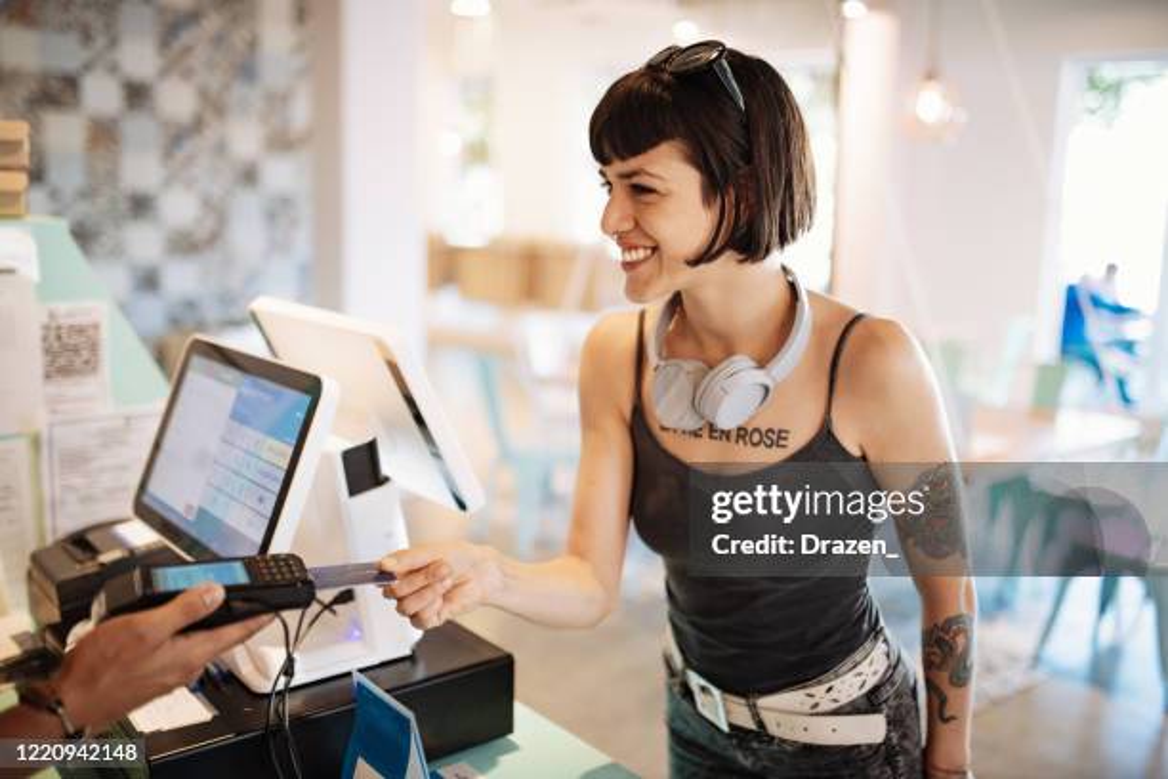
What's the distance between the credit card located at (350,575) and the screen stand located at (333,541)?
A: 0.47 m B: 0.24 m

B

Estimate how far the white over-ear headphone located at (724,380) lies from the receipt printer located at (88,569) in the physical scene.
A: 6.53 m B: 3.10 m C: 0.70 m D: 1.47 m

C

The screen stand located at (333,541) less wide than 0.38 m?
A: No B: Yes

B

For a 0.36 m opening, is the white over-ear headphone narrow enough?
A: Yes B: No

A

